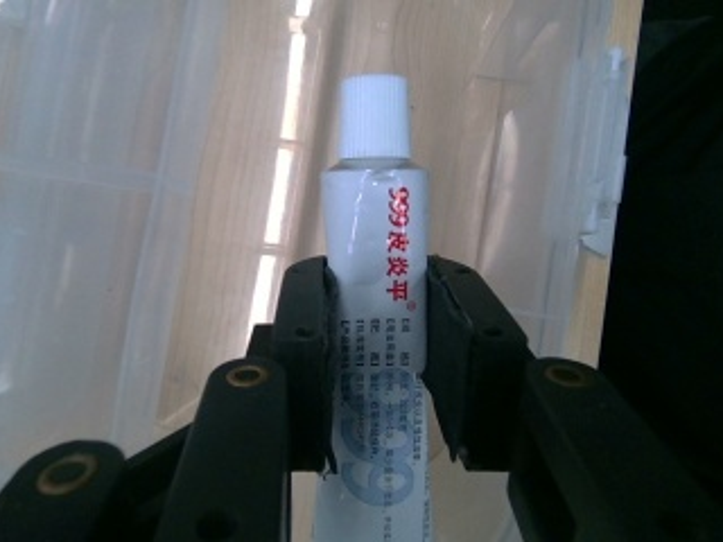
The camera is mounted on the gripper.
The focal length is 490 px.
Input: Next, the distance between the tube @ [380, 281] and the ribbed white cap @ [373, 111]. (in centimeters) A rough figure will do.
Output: 4 centimeters.
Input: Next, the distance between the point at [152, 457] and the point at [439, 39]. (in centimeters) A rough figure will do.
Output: 25 centimeters.
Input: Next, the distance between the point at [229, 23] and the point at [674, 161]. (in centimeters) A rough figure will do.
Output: 25 centimeters.
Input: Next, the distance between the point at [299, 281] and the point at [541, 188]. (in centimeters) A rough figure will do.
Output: 20 centimeters.
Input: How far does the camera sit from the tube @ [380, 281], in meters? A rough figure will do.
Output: 0.10 meters.
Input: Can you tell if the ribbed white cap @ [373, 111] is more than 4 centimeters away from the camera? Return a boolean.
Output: True
